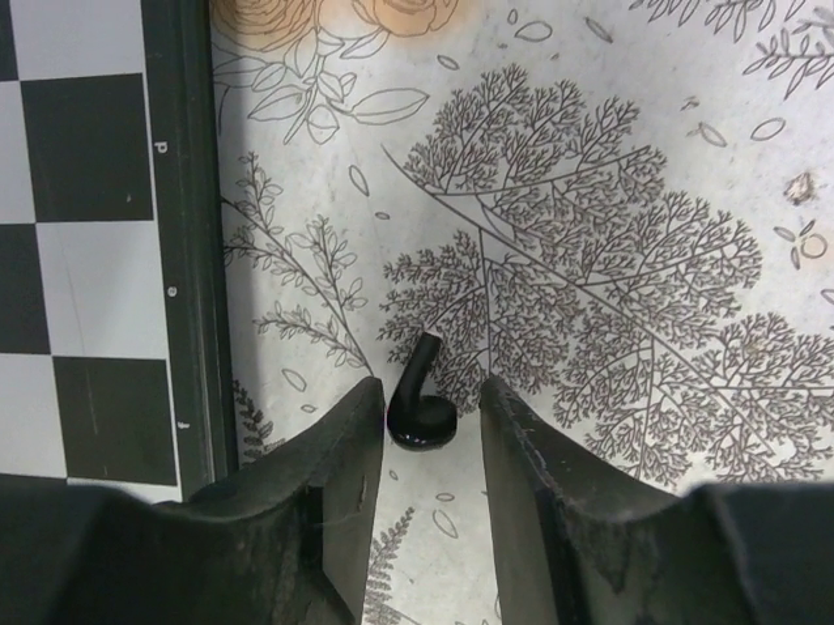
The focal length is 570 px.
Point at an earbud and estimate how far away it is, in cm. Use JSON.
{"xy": [422, 417], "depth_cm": 15.3}
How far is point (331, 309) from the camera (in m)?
0.16
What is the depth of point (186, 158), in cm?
13.8
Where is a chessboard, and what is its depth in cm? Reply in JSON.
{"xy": [46, 385], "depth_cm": 15.5}
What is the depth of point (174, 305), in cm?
14.4
